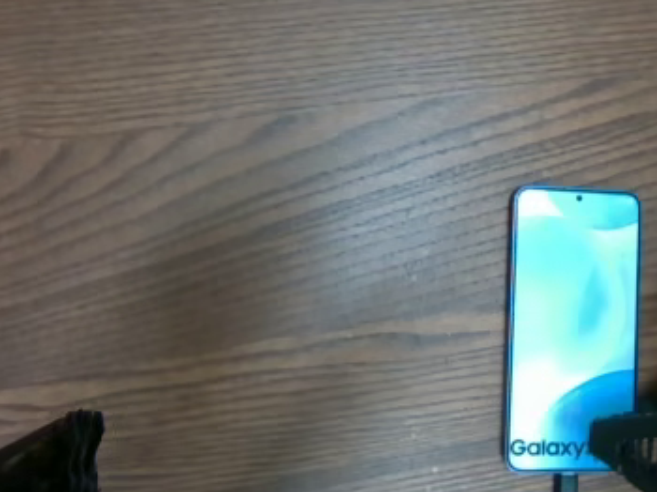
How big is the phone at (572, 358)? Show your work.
Actual size ≈ 15.7 cm
Edge pixels: (569, 471), (577, 188)
Apparent size = √((577 − 569)² + (471 − 188)²) = 283 px
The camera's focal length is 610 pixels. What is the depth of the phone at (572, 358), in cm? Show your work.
Distance from the camera = focal length × actual size ÷ apparent size = 610 × 15.7 ÷ 283 = 33.8 cm
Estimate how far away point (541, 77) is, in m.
0.350
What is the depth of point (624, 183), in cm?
35.5
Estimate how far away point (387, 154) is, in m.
0.336
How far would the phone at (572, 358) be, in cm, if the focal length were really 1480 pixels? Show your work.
Distance from the camera = focal length × actual size ÷ apparent size = 1480 × 15.7 ÷ 283 = 82.1 cm
